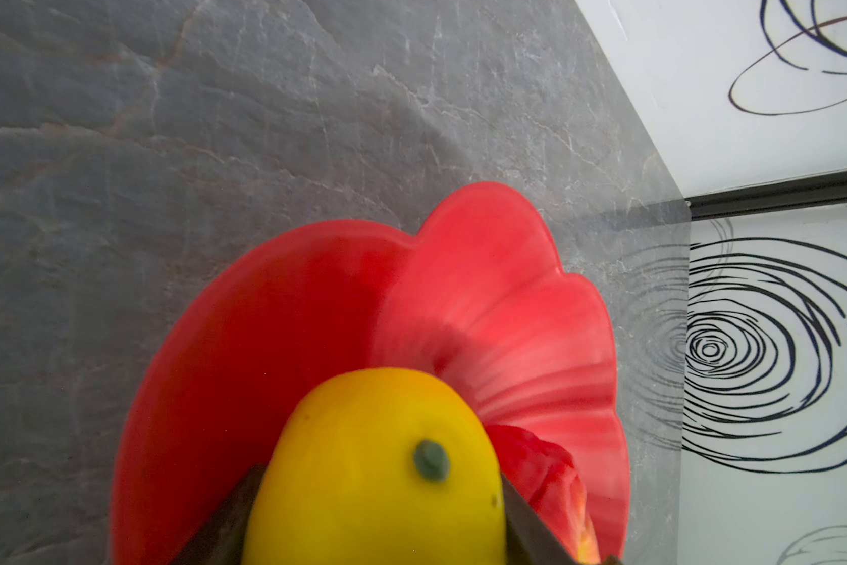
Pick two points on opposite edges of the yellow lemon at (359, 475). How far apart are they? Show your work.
True span ≈ 5.2 cm
Edges: (264, 475), (500, 475)
Span in the image = 500 - 264 = 236 px
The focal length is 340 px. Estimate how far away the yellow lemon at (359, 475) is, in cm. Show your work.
Distance from the camera = focal length · true span / span in the image = 340 · 5.2 / 236 = 7.5 cm
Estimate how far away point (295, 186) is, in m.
0.126
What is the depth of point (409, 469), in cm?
6.8
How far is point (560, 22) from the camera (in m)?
0.263
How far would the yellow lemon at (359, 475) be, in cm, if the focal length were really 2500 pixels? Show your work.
Distance from the camera = focal length · true span / span in the image = 2500 · 5.2 / 236 = 55.1 cm
